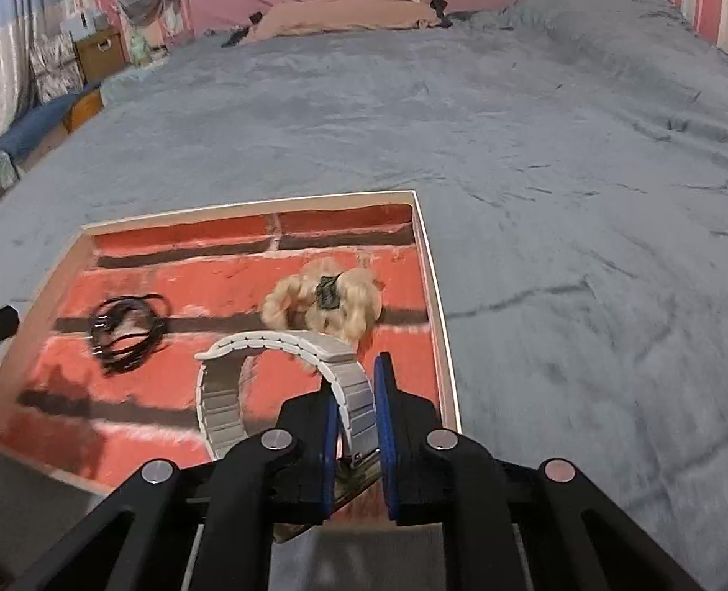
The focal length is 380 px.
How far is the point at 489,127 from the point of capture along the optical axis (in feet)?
1.473

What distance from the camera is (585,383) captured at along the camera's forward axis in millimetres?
209

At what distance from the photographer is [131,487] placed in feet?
0.180

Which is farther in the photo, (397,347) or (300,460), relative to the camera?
(397,347)

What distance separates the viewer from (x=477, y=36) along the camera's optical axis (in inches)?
34.88

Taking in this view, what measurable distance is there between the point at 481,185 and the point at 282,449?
344mm

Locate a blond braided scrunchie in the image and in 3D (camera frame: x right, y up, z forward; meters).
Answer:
(322, 299), at (-0.027, -0.003, 0.245)

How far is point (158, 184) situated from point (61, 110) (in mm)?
1510

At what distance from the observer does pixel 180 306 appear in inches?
10.81

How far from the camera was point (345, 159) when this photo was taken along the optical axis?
40.7cm

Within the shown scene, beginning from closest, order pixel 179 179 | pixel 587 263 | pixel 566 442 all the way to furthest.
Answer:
pixel 566 442, pixel 587 263, pixel 179 179

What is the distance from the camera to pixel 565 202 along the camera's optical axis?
1.095 feet

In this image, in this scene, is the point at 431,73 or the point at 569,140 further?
the point at 431,73

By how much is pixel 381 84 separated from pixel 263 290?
18.96 inches

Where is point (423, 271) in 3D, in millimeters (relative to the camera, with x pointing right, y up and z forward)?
(42, 17, 270)

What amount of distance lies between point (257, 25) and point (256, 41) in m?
0.230

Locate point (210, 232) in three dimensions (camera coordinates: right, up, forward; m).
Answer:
(-0.137, 0.055, 0.322)

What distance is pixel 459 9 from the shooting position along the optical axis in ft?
3.894

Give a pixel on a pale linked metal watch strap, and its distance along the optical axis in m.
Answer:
(284, 367), 0.234 m
